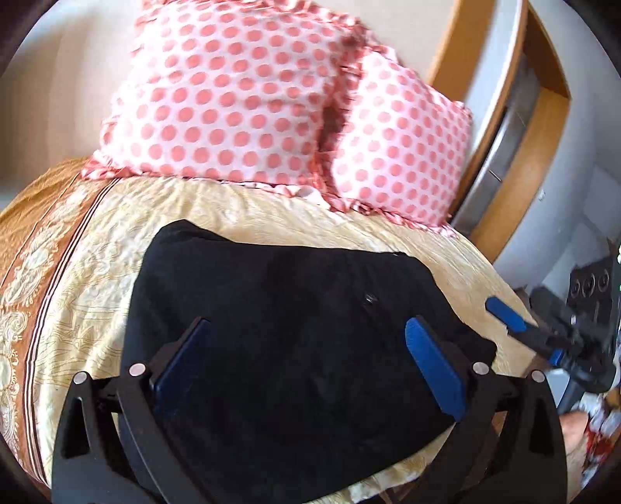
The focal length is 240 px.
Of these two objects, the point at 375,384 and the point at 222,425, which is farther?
the point at 375,384

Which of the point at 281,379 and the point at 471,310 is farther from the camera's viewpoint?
the point at 471,310

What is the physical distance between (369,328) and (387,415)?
0.268 feet

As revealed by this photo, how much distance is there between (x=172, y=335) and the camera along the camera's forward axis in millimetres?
147

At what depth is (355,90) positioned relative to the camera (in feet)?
1.45

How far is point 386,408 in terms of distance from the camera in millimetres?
158

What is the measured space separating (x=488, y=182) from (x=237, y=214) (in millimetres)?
1691

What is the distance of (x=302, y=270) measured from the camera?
0.22 m

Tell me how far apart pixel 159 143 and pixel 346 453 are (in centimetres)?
48.6

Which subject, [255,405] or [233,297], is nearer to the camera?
[255,405]

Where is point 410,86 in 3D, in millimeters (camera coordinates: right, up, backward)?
(225, 377, -405)

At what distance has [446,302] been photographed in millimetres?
269

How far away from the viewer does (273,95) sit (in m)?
0.36

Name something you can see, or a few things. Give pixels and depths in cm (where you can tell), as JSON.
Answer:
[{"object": "yellow bedspread", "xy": [96, 271]}, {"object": "small button", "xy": [367, 297], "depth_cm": 22.8}]

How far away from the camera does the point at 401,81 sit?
0.40 metres

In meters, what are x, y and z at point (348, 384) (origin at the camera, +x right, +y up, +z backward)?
(0.030, -0.102, -0.164)

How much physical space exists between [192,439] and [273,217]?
12.56 inches

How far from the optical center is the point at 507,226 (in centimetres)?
129.7
